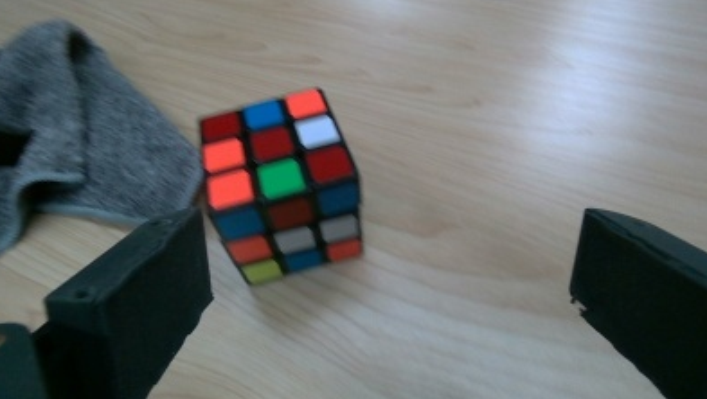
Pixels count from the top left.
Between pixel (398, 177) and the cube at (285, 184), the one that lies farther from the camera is pixel (398, 177).
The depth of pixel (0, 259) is 8 inches.
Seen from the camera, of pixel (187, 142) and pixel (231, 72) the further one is pixel (231, 72).
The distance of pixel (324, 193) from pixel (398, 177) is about 3 inches.
